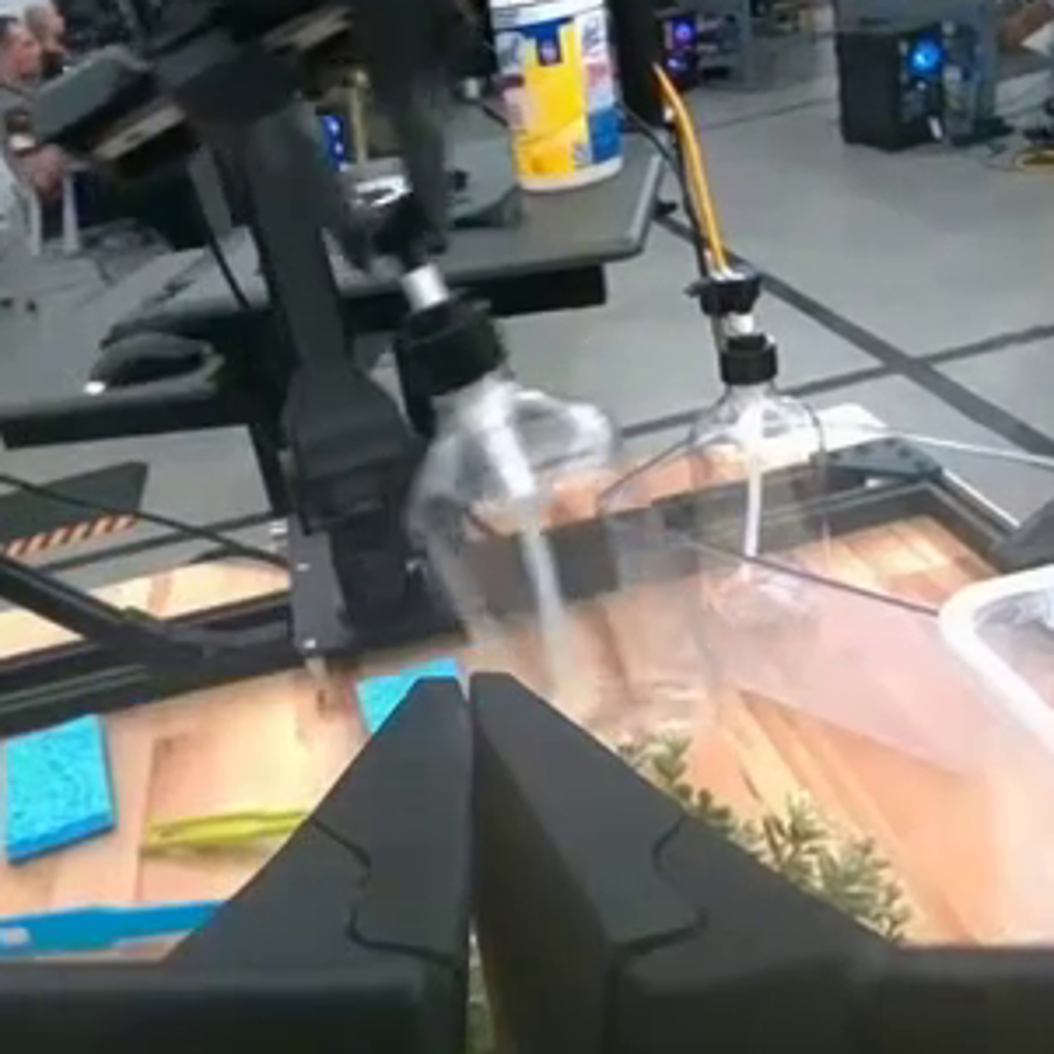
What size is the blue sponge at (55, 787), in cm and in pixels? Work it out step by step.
True size ≈ 7.0 cm
Opposite edges: (0, 796), (111, 779)
Apparent size = sqrt((111 - 0)^2 + (796 - 779)^2) = 112 px
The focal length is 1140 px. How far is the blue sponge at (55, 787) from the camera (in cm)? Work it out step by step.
Distance from the camera = focal length * true size / apparent size = 1140 * 7.0 / 112 = 71.2 cm
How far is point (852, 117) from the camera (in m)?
4.993
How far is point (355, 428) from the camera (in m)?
0.692
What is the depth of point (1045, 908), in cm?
45.5
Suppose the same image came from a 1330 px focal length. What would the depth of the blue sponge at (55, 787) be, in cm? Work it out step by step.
Distance from the camera = focal length * true size / apparent size = 1330 * 7.0 / 112 = 83.1 cm
